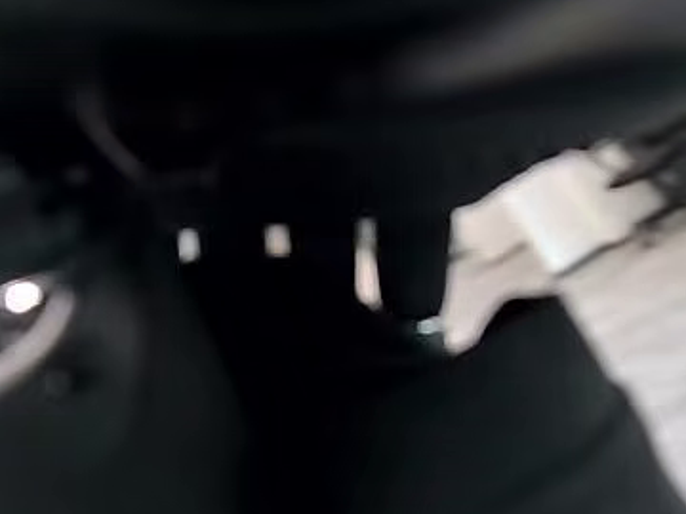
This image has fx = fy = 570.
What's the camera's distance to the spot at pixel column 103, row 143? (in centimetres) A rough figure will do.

6 centimetres

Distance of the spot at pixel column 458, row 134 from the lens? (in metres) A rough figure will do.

0.05 metres

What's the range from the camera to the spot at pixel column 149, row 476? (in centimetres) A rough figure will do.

7 centimetres

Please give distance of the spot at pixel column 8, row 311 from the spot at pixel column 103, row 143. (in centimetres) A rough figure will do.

2 centimetres

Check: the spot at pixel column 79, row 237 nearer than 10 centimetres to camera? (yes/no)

yes

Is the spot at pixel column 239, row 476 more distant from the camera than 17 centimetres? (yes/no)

no

